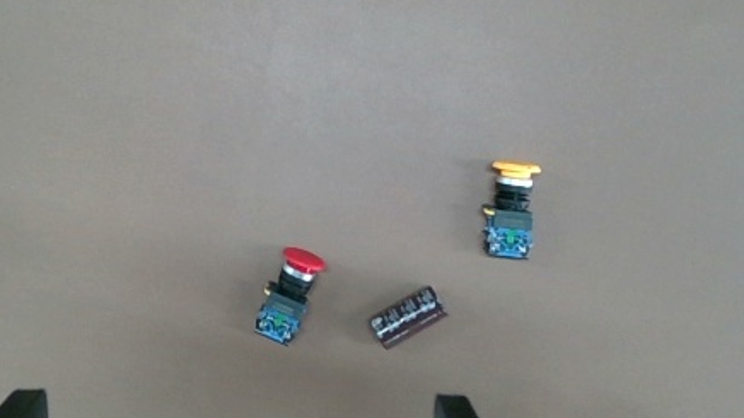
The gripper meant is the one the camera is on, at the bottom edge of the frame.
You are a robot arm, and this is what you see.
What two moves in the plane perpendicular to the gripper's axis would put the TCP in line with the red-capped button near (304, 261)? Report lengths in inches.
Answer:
1.0 in right, then 2.5 in down.
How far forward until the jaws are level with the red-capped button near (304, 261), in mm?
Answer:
About 396 mm.
